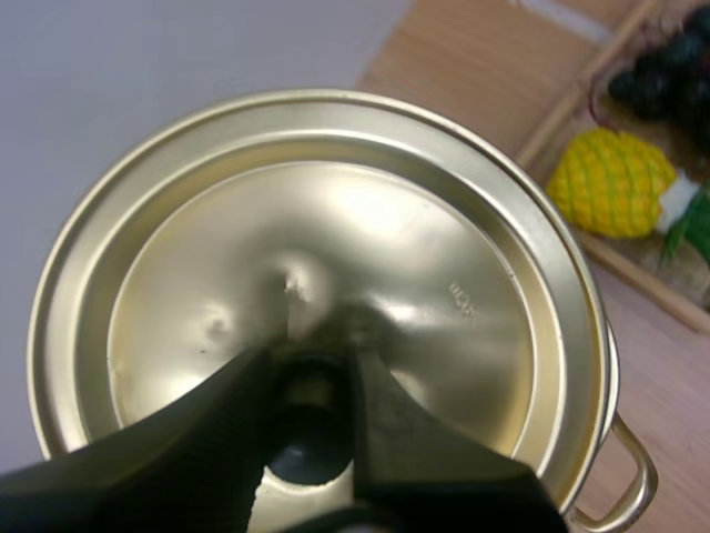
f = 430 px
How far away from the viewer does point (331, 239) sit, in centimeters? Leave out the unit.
13.9

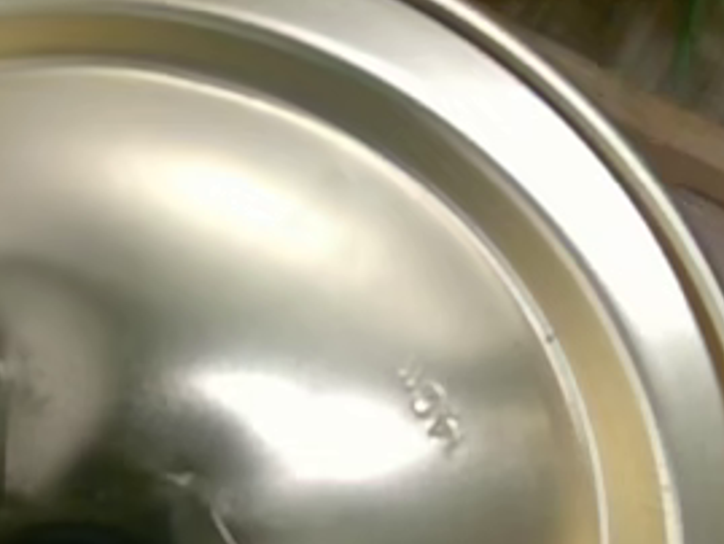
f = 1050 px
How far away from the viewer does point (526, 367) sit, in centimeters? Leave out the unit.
14.0

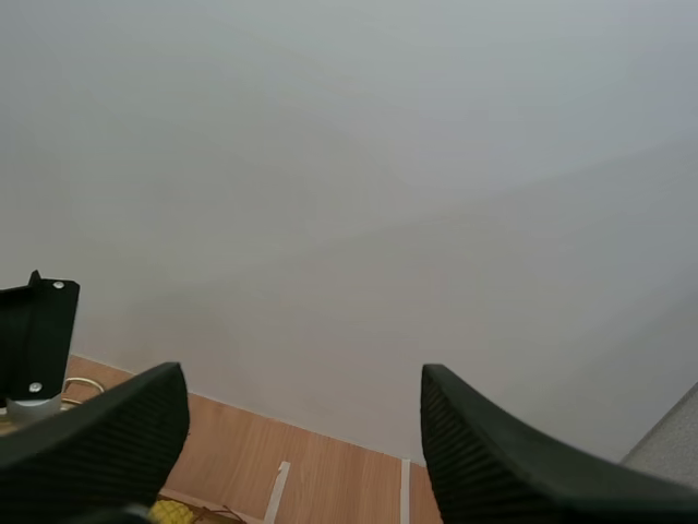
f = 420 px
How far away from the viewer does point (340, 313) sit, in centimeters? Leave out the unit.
49.0

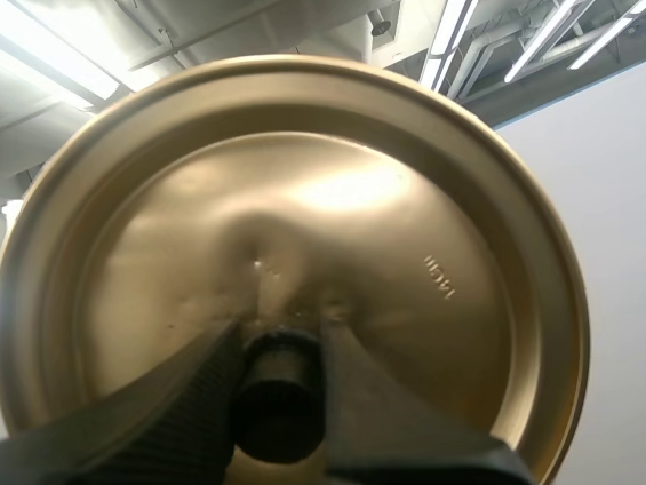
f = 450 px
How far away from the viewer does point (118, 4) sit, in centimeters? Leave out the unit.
175.1

